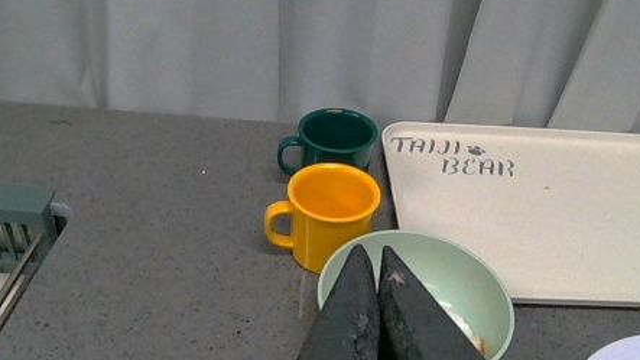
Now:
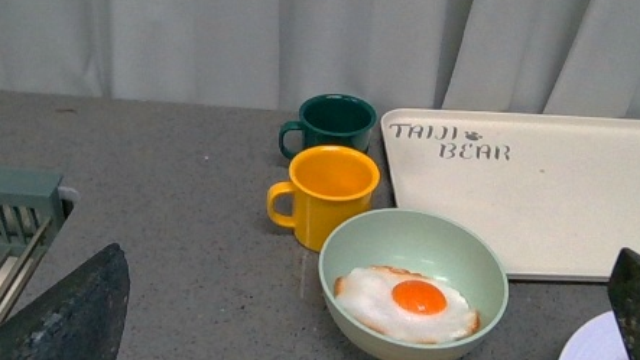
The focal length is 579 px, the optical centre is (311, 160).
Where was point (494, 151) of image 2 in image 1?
[498, 166]
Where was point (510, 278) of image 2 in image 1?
[515, 302]
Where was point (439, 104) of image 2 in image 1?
[442, 117]
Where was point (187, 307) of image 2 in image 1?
[180, 332]
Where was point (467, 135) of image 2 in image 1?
[470, 149]
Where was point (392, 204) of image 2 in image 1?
[393, 223]
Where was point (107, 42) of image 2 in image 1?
[103, 52]
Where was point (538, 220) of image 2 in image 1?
[543, 240]
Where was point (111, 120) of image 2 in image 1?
[107, 132]
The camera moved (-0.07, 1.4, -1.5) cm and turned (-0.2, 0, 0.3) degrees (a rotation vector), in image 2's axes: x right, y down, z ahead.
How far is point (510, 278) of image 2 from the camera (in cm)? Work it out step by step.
Same point in image 1: (515, 302)
Lens distortion: small
Corrected for the turn = (515, 302) rotated by (0.2, 0, -0.3) degrees = (516, 299)
Disparity in y = 299 − 278 = 21 px
Pixels from centre = 299 − 160 = 139 px
Depth = (focal length × move down − pixels from centre × move ahead) / disparity = (579 × 1.4 − 139 × (-1.5)) / 21 = (810.6 − (-208.5)) / 21 = 1019.1 / 21 = 48.5 cm
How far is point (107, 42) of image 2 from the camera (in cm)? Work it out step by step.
Same point in image 1: (103, 52)
Lens distortion: small
Corrected for the turn = (103, 52) rotated by (0.2, 0, -0.3) degrees = (102, 51)
Disparity in y = 51 − 42 = 9 px, too small to triangulate
Estimated depth ≈ 68.8 cm
